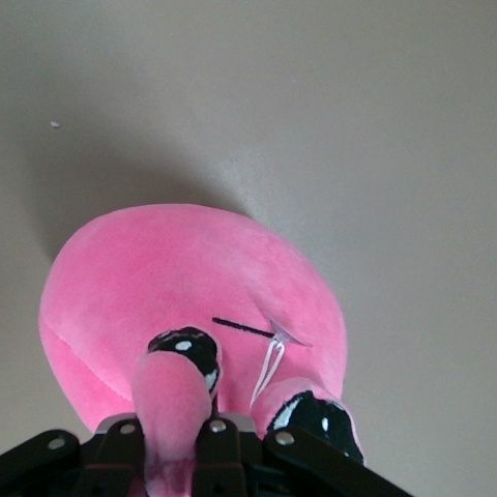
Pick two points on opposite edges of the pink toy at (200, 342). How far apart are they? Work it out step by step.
True span ≈ 20.8 cm
Endpoints: (54, 371), (341, 316)
Span in pixels = √((341 - 54)² + (371 - 316)²) = 292 px
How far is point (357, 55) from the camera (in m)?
0.34
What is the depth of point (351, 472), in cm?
9.5
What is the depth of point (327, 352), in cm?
26.0
